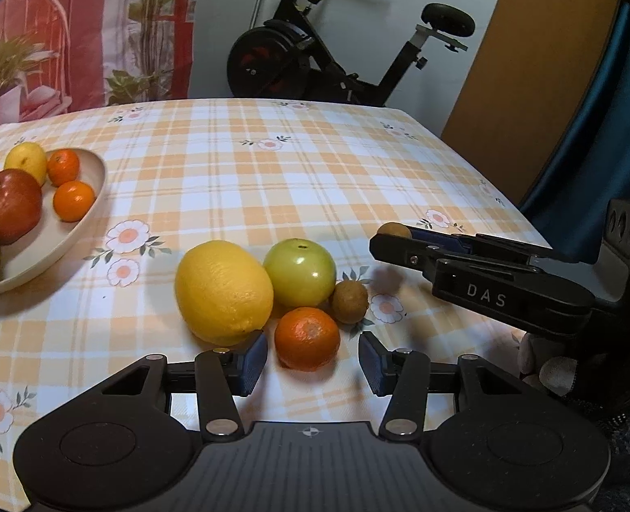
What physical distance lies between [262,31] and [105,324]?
1433 mm

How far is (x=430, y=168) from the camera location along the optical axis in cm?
41.9

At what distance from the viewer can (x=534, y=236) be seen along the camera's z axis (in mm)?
373

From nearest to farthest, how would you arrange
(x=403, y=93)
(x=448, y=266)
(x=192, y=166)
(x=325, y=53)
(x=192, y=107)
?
1. (x=448, y=266)
2. (x=192, y=166)
3. (x=192, y=107)
4. (x=325, y=53)
5. (x=403, y=93)

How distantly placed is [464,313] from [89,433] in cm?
26.6

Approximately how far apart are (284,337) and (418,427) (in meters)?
0.108

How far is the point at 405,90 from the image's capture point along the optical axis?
126.2cm

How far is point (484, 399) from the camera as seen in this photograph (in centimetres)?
6.3

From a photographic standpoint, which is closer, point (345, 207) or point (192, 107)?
point (345, 207)

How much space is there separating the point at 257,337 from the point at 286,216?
0.158m

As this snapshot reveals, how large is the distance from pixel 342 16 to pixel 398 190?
4.520 feet

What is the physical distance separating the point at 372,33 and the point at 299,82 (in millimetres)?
451

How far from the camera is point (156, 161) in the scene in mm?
296

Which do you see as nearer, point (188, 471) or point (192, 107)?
point (188, 471)

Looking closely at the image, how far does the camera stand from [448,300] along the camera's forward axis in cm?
14.3

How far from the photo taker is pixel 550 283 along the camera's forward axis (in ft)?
0.398

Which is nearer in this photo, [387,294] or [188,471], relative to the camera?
[188,471]

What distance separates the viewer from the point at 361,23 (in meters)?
1.142

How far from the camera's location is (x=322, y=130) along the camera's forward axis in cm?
42.3

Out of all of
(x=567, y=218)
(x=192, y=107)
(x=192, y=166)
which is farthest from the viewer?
(x=567, y=218)

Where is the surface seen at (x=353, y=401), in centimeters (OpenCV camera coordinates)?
(2.4, 9.0, 17.2)

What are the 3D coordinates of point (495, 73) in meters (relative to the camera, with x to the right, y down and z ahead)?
(0.482, -0.489, 0.597)

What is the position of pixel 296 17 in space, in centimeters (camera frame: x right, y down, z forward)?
(-7.6, -103.4, 101.7)
